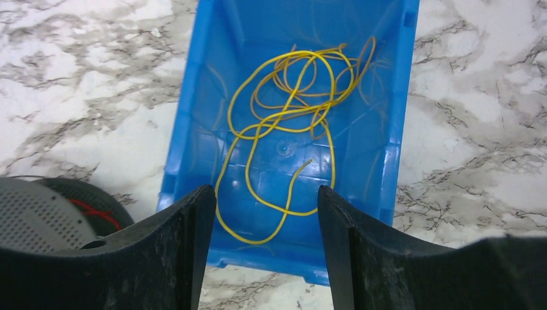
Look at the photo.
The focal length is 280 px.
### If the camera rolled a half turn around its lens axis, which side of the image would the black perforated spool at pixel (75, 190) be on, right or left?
Right

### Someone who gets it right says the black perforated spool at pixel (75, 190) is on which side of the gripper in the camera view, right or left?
Left

